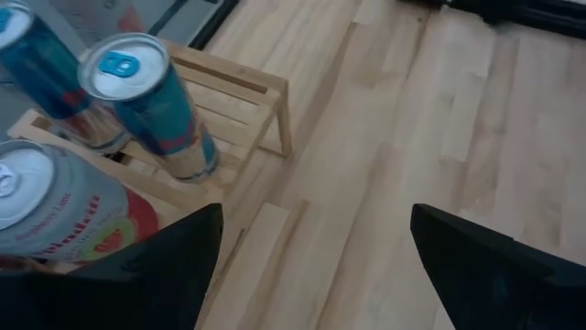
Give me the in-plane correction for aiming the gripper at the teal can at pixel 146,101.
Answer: 101 mm to the left and 32 mm up in the end effector's frame.
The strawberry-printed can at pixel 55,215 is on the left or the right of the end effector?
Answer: left
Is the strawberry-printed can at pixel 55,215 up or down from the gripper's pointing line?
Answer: To aim directly at the strawberry-printed can at pixel 55,215, the end effector must shift, in its own frame, down.
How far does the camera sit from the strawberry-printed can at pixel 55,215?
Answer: It's about 162 mm away.
